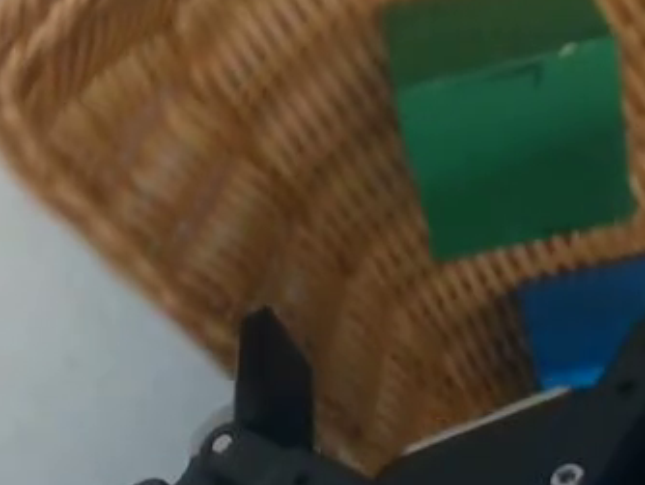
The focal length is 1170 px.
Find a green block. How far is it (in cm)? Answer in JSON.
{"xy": [504, 62], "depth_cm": 27.0}
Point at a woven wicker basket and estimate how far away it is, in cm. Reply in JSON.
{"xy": [182, 89], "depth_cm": 33.4}
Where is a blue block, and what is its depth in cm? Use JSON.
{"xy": [582, 313], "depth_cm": 33.9}
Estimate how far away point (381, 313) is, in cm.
36.7
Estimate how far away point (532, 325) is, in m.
0.34
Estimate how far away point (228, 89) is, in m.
0.33
